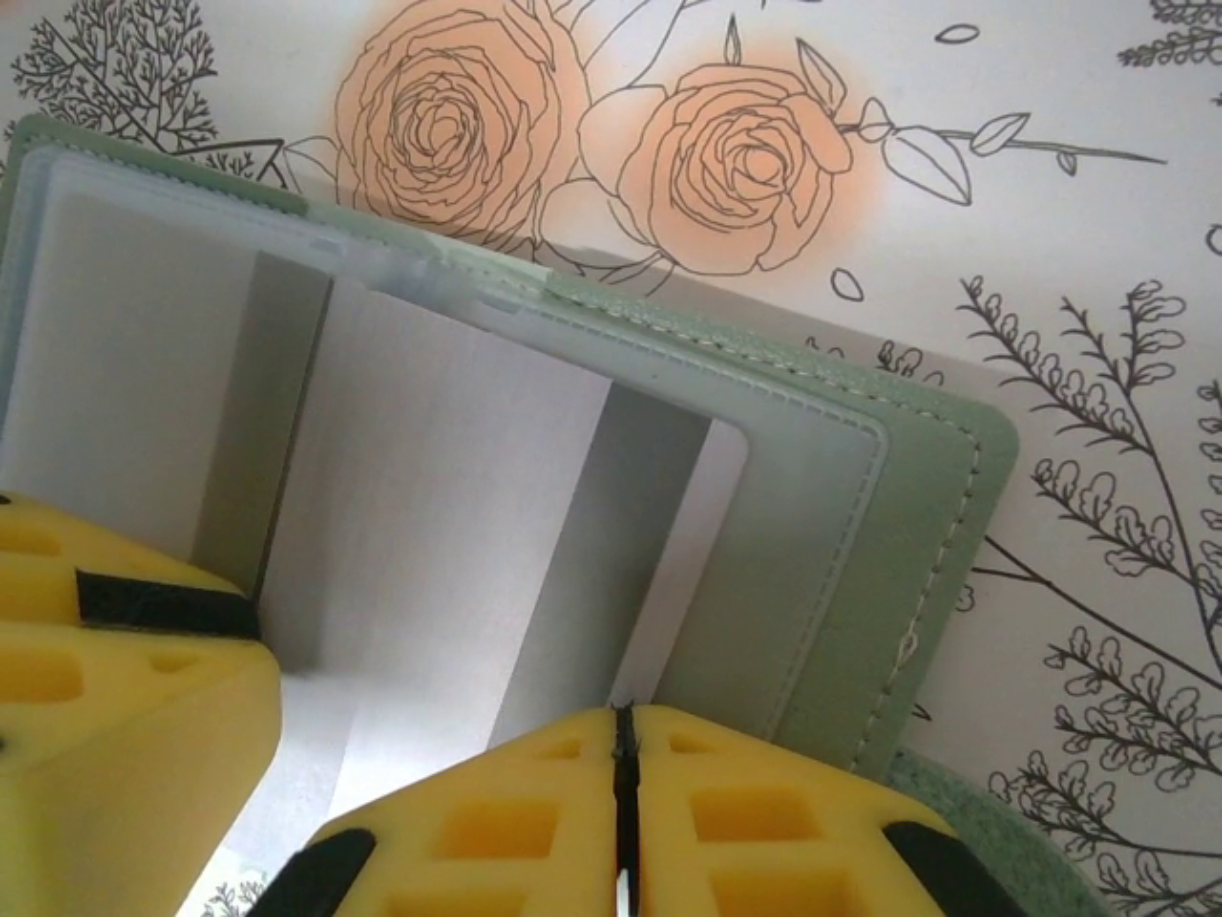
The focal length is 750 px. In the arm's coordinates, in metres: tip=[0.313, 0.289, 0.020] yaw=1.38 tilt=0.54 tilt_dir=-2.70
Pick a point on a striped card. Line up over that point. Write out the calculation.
Striped card: at (640, 518)
Where the gripper would land: (636, 730)
Error right in the picture: about 0.001 m
Error up in the picture: about 0.028 m
Picture right, in the arm's axes = (cos(yaw), sin(yaw)) = (cos(1.38), sin(1.38)) = (0.190, 0.982)
Picture up, in the arm's axes = (-sin(yaw), cos(yaw)) = (-0.982, 0.190)
Move = error right * picture right + error up * picture up = 0.001 * (0.190, 0.982) + 0.028 * (-0.982, 0.190) = (-0.027, 0.006) m
Target = tip + move = (0.313, 0.289) + (-0.027, 0.006) = (0.286, 0.295) m
Distance to move = sqrt((-0.027)^2 + 0.006^2) = 0.028 m
Lined up before the move (within 0.02 m)? 0.028 >= 0.02, so no
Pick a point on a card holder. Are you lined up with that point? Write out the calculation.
Card holder: at (917, 518)
Where the gripper would land: (636, 730)
Error right in the picture: about 0.034 m
Error up in the picture: about 0.028 m
Picture right, in the arm's axes = (cos(yaw), sin(yaw)) = (cos(1.38), sin(1.38)) = (0.190, 0.982)
Picture up, in the arm's axes = (-sin(yaw), cos(yaw)) = (-0.982, 0.190)
Move = error right * picture right + error up * picture up = 0.034 * (0.190, 0.982) + 0.028 * (-0.982, 0.190) = (-0.021, 0.039) m
Target = tip + move = (0.313, 0.289) + (-0.021, 0.039) = (0.292, 0.328) m
Distance to move = sqrt((-0.021)^2 + 0.039^2) = 0.044 m
Lined up (within 0.02 m)? 0.044 >= 0.02, so no
